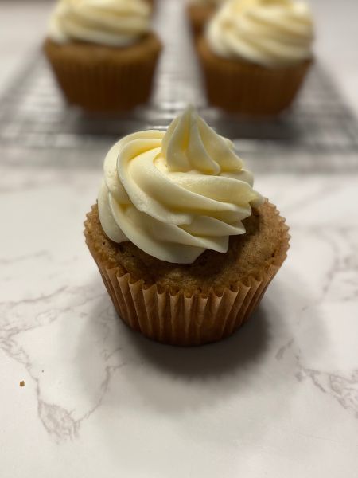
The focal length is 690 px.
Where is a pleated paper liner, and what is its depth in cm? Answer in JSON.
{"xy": [184, 307], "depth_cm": 23.4}
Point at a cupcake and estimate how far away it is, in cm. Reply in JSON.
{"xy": [183, 233], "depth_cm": 22.3}
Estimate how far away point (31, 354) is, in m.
0.25
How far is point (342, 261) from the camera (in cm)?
29.6
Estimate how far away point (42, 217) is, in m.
0.32
